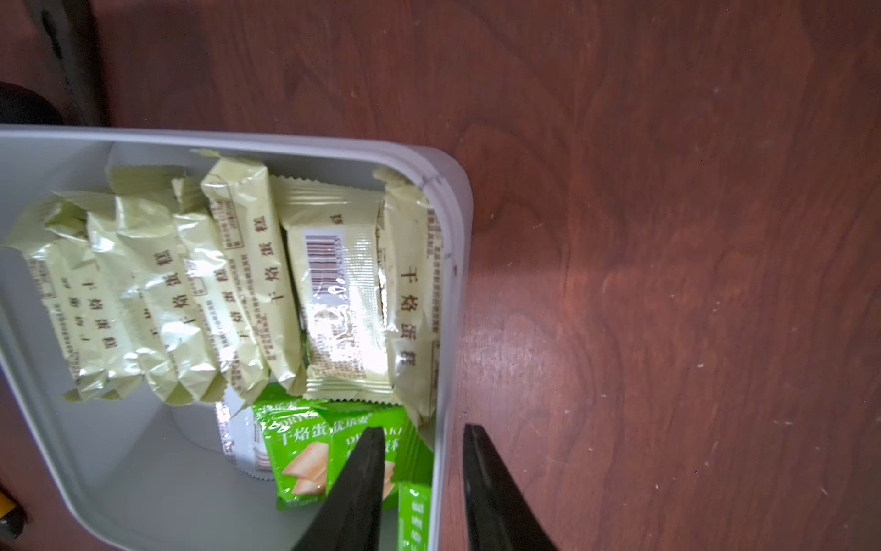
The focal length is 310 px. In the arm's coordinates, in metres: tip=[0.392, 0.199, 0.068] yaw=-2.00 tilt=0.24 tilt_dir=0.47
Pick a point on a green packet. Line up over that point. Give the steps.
Green packet: at (414, 506)
Where the gripper would land: (431, 448)
Error right in the picture ≈ -0.007 m
Error up in the picture ≈ -0.026 m
Picture right, in the arm's axes = (cos(yaw), sin(yaw)) = (cos(-2.00), sin(-2.00)) = (-0.416, -0.909)
Picture up, in the arm's axes = (-sin(yaw), cos(yaw)) = (0.909, -0.416)
Move = error right × picture right + error up × picture up = -0.007 × (-0.416, -0.909) + (-0.026) × (0.909, -0.416) = (-0.021, 0.017) m
Target = tip + move = (0.392, 0.199) + (-0.021, 0.017) = (0.371, 0.216) m
Length of the move = √((-0.021)² + 0.017²) = 0.027 m
Lined up before the move (within 0.02 m)? 0.027 ≥ 0.02, so no
